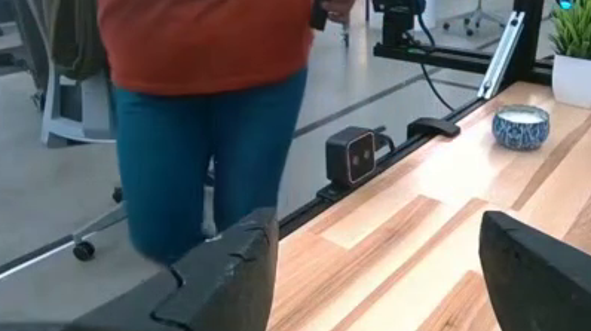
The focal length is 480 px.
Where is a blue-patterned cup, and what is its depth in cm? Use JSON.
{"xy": [520, 122], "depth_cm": 53.9}
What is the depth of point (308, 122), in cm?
297.2
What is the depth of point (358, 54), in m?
4.390
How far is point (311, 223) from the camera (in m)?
0.433
